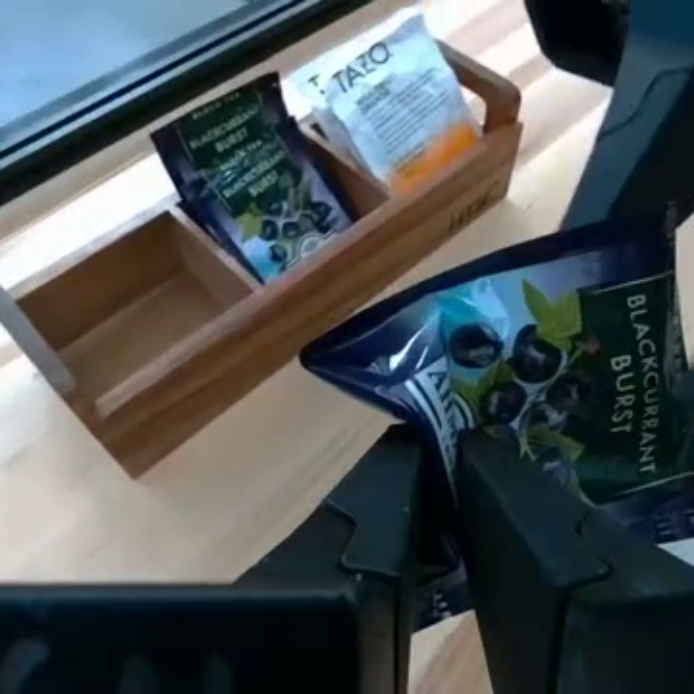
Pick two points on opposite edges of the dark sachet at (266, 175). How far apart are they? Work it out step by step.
Actual size ≈ 6.1 cm
Endpoints: (191, 217), (308, 152)
Apparent size = sqrt((308 - 191)^2 + (217 - 152)^2) = 134 px
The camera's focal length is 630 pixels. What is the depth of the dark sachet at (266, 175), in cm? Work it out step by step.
Depth = focal length * actual size / apparent size = 630 * 6.1 / 134 = 28.7 cm
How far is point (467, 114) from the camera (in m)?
0.31
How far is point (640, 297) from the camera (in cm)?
11.3
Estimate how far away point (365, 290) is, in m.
0.30
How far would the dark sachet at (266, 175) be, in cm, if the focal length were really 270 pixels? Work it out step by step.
Depth = focal length * actual size / apparent size = 270 * 6.1 / 134 = 12.3 cm
